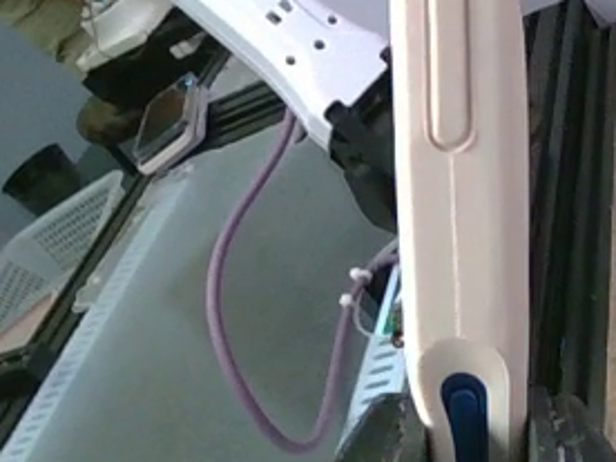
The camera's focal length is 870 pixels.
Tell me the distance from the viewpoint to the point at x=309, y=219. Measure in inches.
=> 30.0 inches
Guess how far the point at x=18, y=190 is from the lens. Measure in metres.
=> 3.493 metres
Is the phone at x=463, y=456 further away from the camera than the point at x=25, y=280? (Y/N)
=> N
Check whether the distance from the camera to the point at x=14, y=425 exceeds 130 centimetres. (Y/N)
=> N
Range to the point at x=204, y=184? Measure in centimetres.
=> 95.6 centimetres
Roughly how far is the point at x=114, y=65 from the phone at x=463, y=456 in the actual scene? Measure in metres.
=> 1.571 metres
